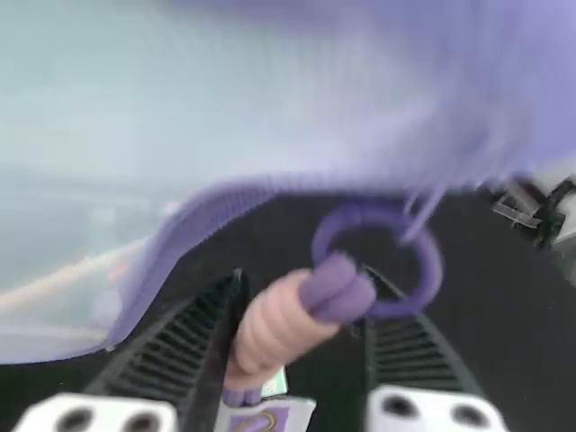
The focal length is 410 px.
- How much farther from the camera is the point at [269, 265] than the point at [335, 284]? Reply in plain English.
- Depth difference is 22.2cm.
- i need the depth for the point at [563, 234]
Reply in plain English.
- That's 129.6cm.
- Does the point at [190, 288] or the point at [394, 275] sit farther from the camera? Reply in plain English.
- The point at [394, 275] sits farther back.
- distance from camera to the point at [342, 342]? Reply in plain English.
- 30.9cm, roughly.
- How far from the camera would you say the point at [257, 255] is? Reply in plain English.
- The camera is 32.2cm from the point at [257, 255].
